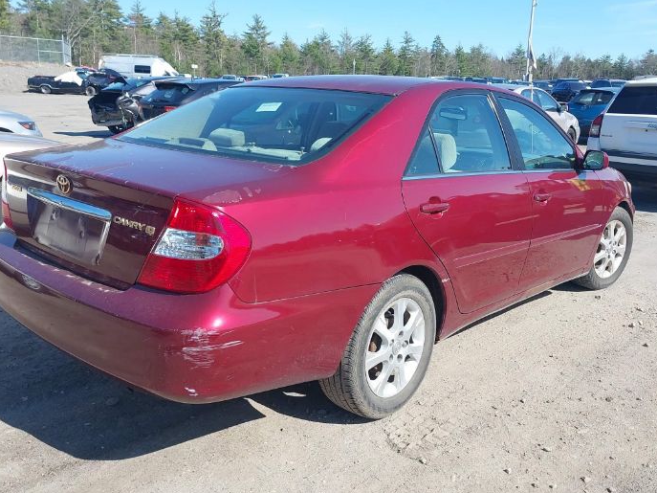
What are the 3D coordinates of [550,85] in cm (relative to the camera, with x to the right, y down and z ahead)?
(1541, -1117, 4432)

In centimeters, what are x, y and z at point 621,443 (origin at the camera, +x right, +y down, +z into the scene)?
(147, 99, 322)

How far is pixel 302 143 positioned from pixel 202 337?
1.26 meters

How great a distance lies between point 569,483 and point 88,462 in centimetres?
216

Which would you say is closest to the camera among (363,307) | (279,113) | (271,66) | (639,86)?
(363,307)

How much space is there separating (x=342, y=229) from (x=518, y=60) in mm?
82221

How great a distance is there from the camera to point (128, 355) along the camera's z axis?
257cm

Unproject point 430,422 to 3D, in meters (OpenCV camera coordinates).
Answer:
(0.53, 0.92, 3.35)

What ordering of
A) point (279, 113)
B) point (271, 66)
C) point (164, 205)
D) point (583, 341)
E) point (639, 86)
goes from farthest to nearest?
1. point (271, 66)
2. point (639, 86)
3. point (583, 341)
4. point (279, 113)
5. point (164, 205)

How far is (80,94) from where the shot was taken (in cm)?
3937

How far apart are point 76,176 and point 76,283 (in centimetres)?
49

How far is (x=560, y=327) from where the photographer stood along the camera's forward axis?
185 inches

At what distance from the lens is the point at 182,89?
41.7ft

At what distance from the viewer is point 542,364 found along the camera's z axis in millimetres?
4087

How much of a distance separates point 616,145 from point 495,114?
20.2 ft

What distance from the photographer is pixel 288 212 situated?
2675 millimetres

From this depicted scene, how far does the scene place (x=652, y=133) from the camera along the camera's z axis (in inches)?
353

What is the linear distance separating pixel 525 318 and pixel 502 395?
4.40 ft

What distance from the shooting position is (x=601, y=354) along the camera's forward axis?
4.28 metres

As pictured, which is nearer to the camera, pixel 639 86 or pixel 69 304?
pixel 69 304

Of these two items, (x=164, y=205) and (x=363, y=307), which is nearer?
(x=164, y=205)

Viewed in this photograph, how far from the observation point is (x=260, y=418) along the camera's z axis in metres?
3.32
